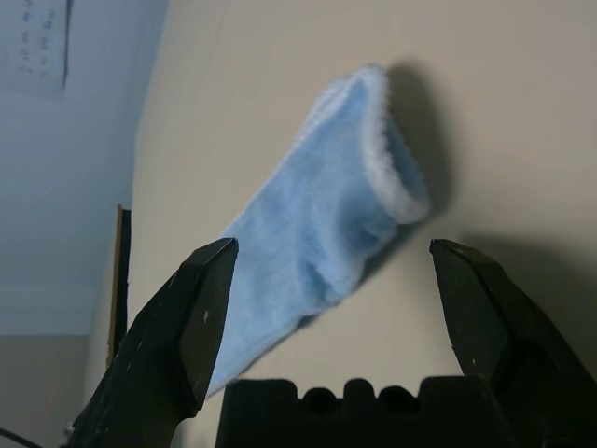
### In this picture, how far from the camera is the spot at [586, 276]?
It's about 9.8 centimeters away.

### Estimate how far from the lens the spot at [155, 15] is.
Somewhere near 122.5 centimeters.

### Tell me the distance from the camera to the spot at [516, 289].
I'd say 8.7 centimeters.

